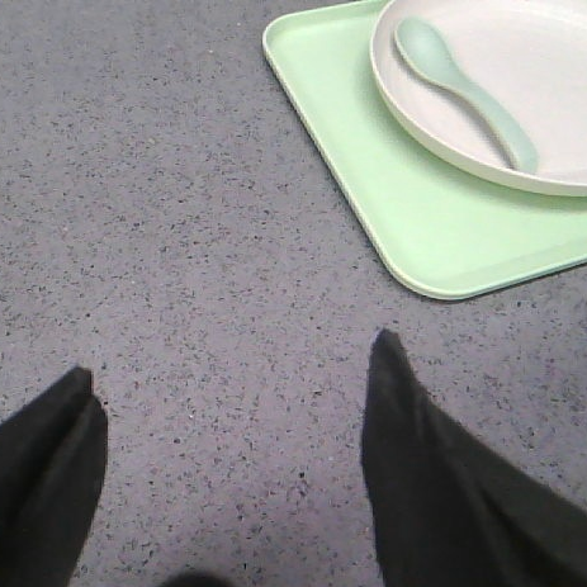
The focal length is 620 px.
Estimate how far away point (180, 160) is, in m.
0.397
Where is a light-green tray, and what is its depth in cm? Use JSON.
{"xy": [455, 235], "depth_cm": 36.5}
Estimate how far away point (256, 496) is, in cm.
27.8
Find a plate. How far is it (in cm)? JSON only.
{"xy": [566, 64], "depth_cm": 45.6}
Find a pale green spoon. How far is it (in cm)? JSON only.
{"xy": [421, 45], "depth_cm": 43.5}
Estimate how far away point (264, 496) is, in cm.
27.8
